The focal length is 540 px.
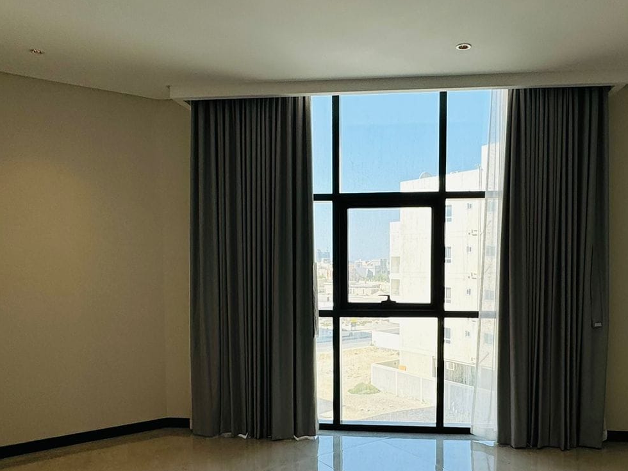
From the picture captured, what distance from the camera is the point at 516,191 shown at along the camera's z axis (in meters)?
3.81

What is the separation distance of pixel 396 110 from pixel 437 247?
42.8 inches

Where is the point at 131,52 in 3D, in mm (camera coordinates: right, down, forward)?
(-1059, -1060, 3493)

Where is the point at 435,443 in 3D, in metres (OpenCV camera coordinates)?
(0.93, 1.59, 3.83)

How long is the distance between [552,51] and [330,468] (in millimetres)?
2984

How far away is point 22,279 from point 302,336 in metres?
1.98

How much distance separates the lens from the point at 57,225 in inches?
160

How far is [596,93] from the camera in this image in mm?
3722

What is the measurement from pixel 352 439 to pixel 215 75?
9.23 ft

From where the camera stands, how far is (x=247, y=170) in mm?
4199

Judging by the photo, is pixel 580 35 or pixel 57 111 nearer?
pixel 580 35

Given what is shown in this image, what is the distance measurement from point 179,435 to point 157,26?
9.57 ft

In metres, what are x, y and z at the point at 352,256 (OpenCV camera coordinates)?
(0.33, 0.19, 4.29)

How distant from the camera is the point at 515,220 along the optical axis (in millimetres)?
3797

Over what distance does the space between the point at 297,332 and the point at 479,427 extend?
5.19 feet

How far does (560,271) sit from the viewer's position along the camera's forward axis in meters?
3.71

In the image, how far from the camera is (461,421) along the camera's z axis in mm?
4041

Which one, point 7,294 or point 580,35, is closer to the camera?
point 580,35

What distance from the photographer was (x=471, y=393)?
3970 mm

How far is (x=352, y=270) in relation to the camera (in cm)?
427

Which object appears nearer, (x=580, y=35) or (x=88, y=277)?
(x=580, y=35)
